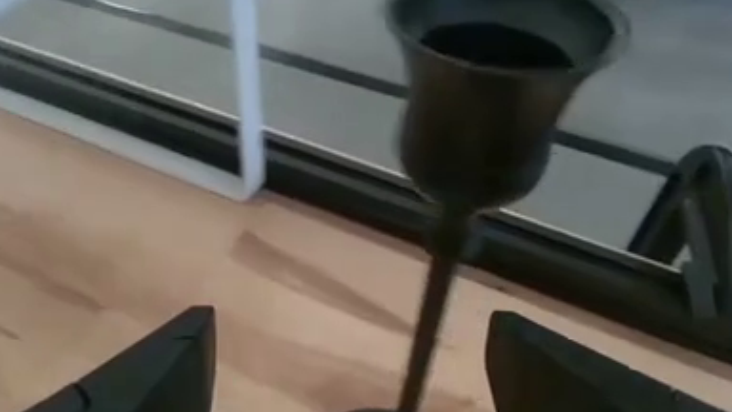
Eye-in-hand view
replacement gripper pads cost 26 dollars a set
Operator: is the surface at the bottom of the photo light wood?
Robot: yes, it looks like light wood
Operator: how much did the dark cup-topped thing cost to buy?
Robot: i can't tell what it cost from a photo.
Operator: Determine the axial distance between the fingertips and the black candle holder at column 439, row 245.
Robot: Approx. 1.3cm.
Operator: Which way, and how far, should the hand shift sideways to be centered on the black candle holder at column 439, row 245?
Robot: That's 1.7cm to the right.
Operator: In the wrist cam view, is the black candle holder at column 439, row 245 up or down from where the gripper points, and by how much?
Robot: 1.1cm up in the tool frame.
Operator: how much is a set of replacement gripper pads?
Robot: a set costs 26 dollars.
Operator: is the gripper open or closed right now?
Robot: it's open, with a wide gap between the two fingers.
